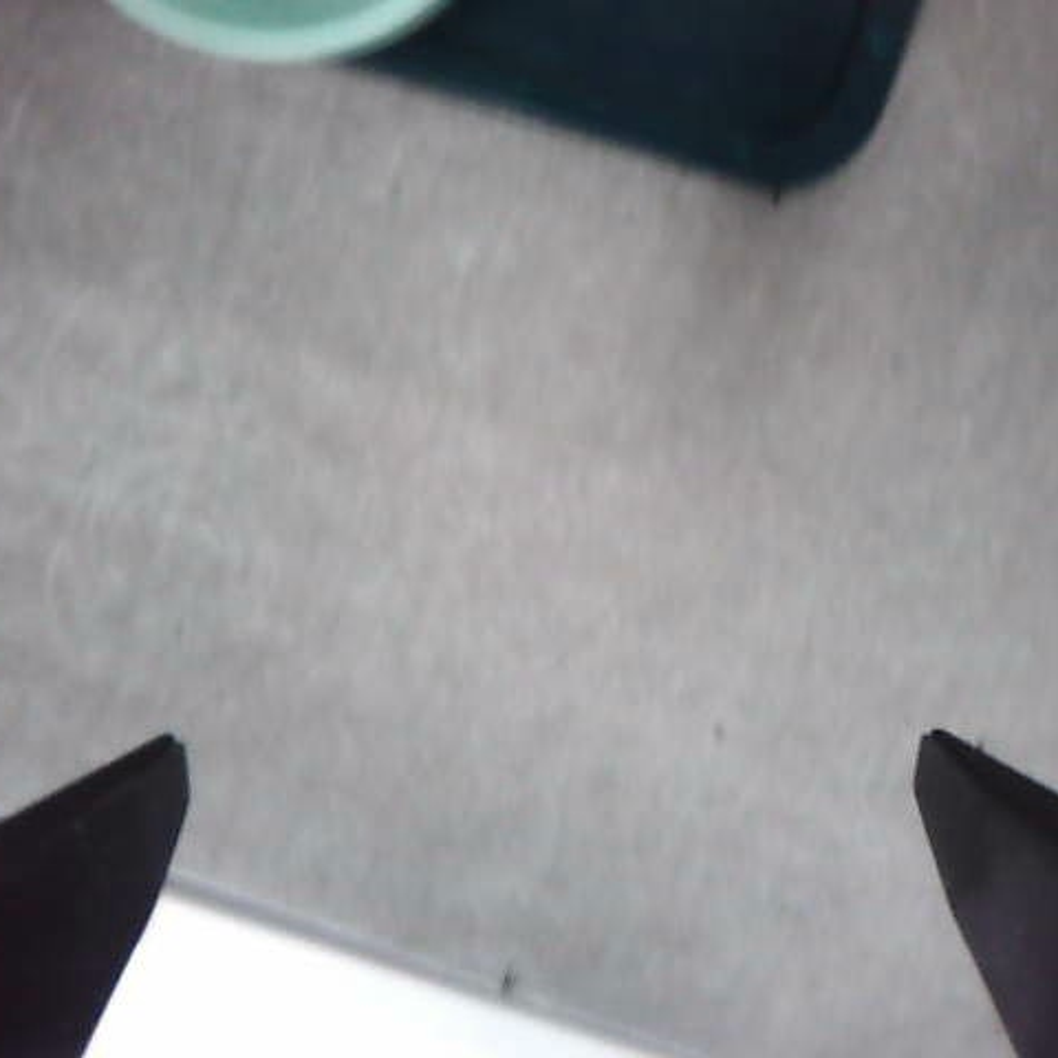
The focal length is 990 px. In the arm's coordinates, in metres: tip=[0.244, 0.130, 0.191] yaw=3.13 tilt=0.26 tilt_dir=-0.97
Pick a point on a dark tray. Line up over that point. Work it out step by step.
Dark tray: pixel (765, 93)
Going straight down, the gripper lands at: (640, 541)
Offset right in the image ≈ 0.029 m
Offset up in the image ≈ 0.119 m
Image right, in the arm's axes = (cos(yaw), sin(yaw)) = (cos(3.13), sin(3.13)) = (-1.000, 0.012)
Image up, in the arm's axes = (-sin(yaw), cos(yaw)) = (-0.012, -1.000)
Move = offset right * image right + offset up * image up = 0.029 * (-1.000, 0.012) + 0.119 * (-0.012, -1.000) = (-0.030, -0.119) m
New position = tip + move = (0.244, 0.130) + (-0.030, -0.119) = (0.214, 0.011) m
Distance to move = sqrt((-0.030)^2 + (-0.119)^2) = 0.123 m
Already lined up (within 0.02 m)? 0.123 >= 0.02, so no
